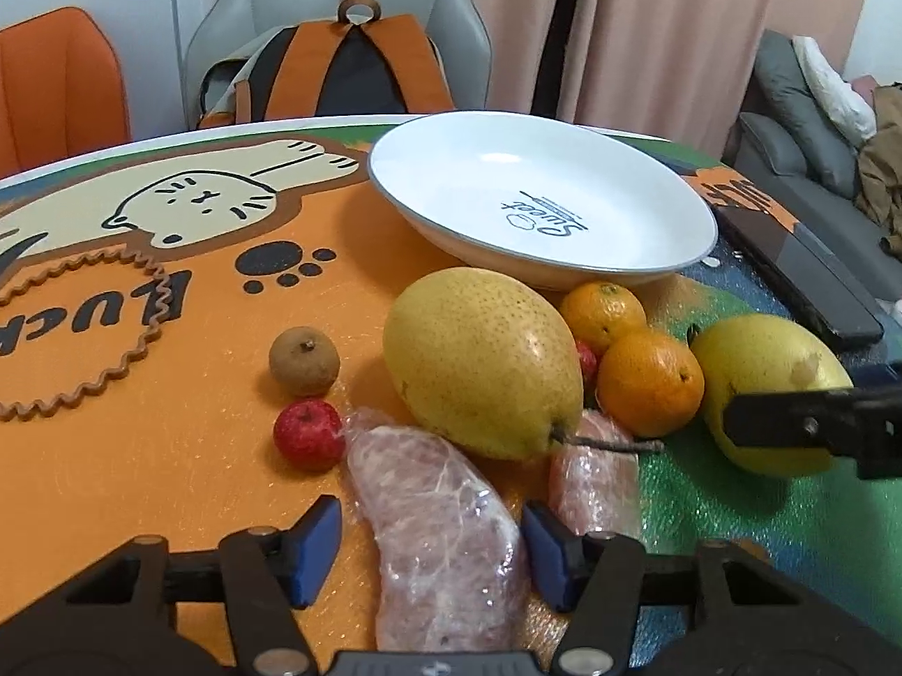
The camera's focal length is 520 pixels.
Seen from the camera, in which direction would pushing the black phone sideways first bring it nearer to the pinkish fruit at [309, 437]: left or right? left
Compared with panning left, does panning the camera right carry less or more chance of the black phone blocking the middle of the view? more
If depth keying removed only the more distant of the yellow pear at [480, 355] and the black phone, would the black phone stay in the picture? no
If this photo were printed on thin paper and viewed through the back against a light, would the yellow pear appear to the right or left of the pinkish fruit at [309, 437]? left
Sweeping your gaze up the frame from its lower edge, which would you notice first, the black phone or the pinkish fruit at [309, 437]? the pinkish fruit
